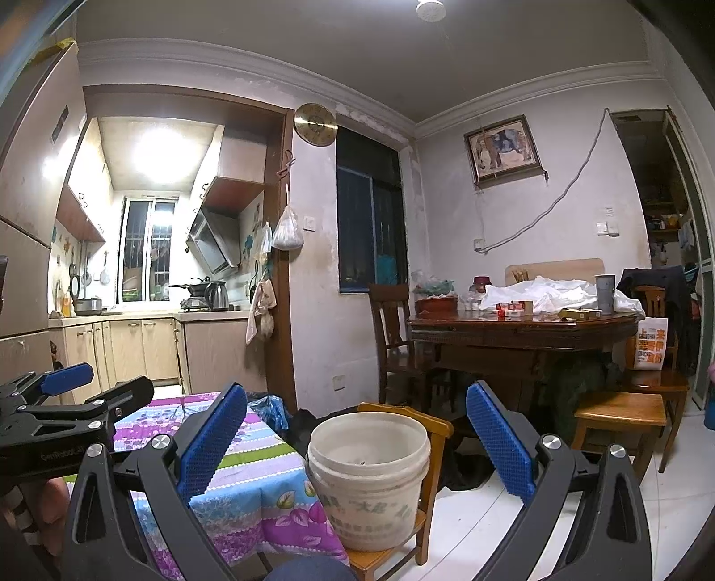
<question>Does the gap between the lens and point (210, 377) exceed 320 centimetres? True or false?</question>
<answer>False</answer>
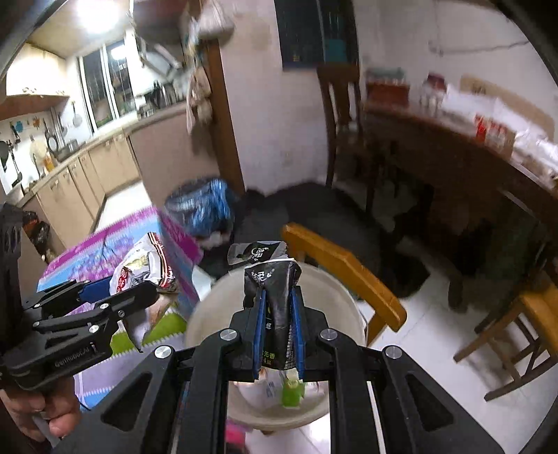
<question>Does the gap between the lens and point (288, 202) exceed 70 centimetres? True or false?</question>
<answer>True</answer>
